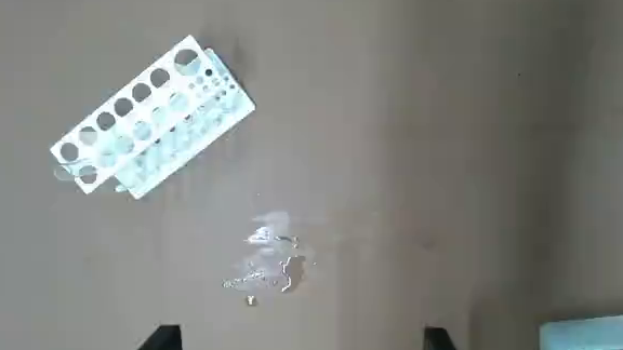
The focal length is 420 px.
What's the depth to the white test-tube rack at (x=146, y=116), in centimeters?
Close to 49.1 cm.
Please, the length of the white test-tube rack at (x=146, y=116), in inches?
Around 9.5 in, longest side.
